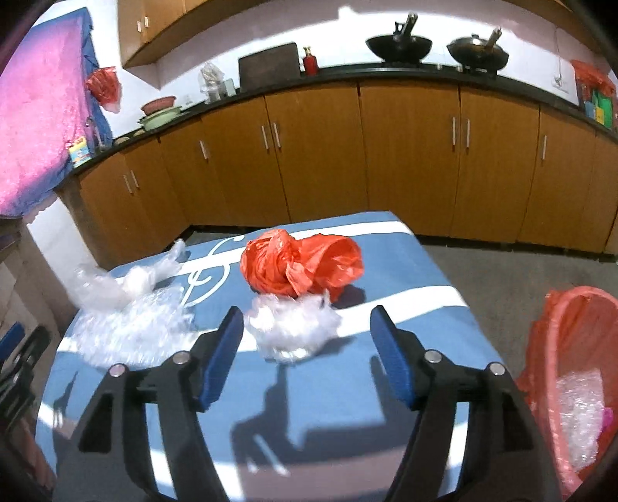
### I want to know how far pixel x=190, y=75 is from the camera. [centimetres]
130.0 centimeters.

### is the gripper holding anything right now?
no, nothing between the fingers

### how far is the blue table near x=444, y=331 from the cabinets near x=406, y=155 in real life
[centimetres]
80.5 centimeters.

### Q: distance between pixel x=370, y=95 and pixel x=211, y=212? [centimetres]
105.9 centimeters.

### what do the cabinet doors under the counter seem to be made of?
they look like they're made of brown wood or a wood-look board.

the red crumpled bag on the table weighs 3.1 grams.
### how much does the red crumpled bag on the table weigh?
3.1 grams

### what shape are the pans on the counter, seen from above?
round

